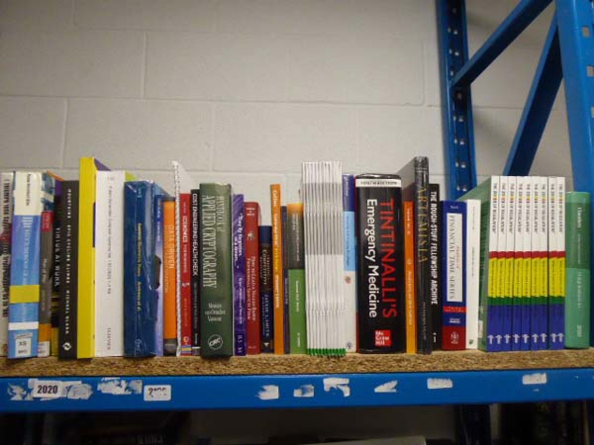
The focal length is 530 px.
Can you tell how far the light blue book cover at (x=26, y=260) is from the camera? roughly 78.4 cm
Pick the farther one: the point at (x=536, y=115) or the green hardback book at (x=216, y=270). the point at (x=536, y=115)
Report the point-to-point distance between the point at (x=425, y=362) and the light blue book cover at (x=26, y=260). roughly 62.0 cm
